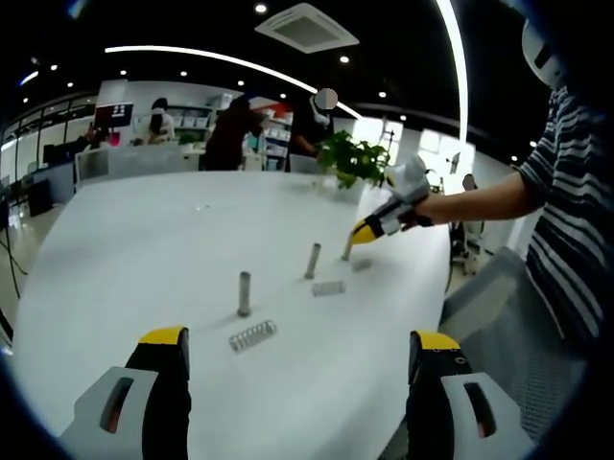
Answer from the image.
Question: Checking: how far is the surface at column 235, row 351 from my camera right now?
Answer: 175 mm

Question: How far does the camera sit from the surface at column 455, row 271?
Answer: 2283 mm

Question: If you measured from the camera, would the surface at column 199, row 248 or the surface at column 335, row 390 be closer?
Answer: the surface at column 335, row 390

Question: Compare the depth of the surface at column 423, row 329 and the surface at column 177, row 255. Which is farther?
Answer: the surface at column 177, row 255

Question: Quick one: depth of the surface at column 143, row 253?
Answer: 269 mm

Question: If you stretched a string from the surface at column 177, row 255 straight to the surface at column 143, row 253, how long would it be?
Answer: 67 mm

